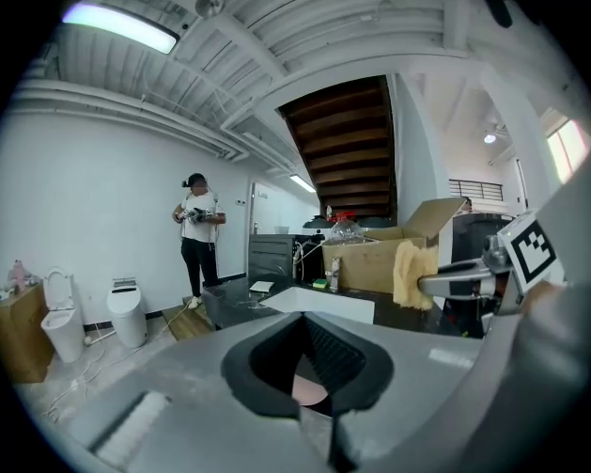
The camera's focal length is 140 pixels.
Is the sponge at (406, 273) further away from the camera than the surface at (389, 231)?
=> no
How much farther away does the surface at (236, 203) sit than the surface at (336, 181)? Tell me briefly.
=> About 43.6 centimetres further away.
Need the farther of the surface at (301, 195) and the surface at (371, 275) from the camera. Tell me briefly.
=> Looks like the surface at (301, 195).
